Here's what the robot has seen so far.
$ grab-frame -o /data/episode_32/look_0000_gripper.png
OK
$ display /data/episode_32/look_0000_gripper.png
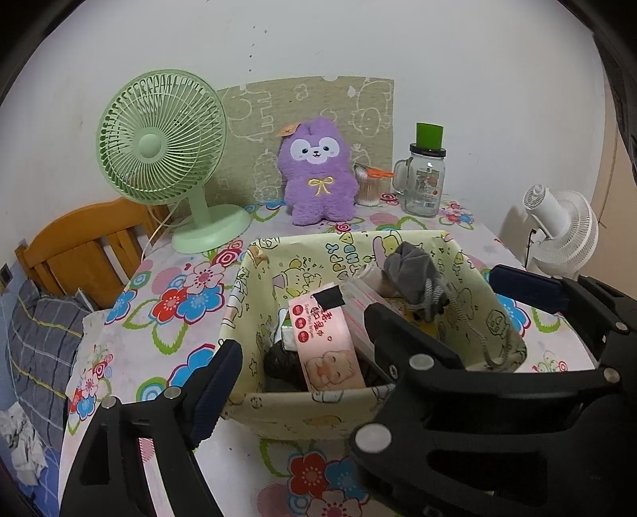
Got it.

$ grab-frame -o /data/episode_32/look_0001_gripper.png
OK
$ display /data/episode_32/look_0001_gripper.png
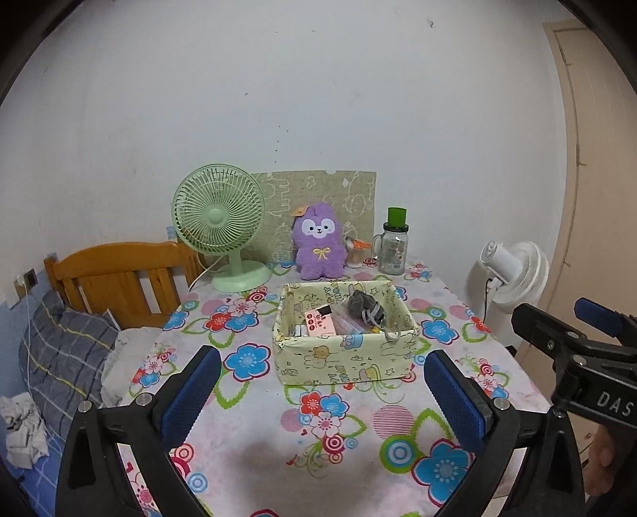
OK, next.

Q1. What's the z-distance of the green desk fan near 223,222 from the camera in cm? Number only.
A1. 48.6

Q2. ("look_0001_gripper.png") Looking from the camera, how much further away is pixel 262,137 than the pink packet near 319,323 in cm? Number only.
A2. 24.0

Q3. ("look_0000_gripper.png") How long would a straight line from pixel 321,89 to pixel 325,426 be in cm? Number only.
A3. 54.6

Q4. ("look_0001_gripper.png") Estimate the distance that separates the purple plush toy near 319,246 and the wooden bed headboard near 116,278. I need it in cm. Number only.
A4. 78.8

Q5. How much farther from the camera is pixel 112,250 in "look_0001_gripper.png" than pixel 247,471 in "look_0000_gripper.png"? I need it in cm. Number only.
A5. 50.3

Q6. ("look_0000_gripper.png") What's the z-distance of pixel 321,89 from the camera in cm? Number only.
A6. 39.5

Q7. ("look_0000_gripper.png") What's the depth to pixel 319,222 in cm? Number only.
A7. 44.7

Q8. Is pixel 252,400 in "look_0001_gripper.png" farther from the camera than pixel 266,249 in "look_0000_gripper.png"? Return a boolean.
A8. true

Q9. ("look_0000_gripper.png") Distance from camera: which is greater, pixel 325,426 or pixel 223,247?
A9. pixel 223,247

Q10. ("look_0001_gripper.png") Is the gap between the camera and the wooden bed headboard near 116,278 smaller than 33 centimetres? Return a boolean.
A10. false

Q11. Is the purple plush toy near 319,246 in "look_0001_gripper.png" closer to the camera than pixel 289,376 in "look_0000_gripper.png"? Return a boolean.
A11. false

